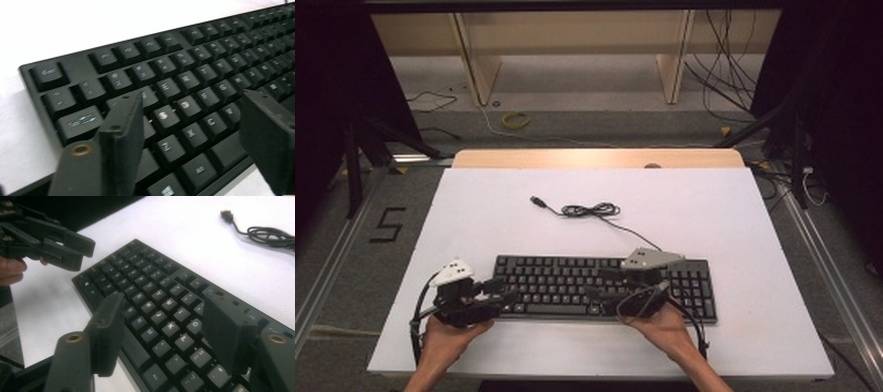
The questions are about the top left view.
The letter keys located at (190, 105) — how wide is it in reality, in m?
around 0.016 meters
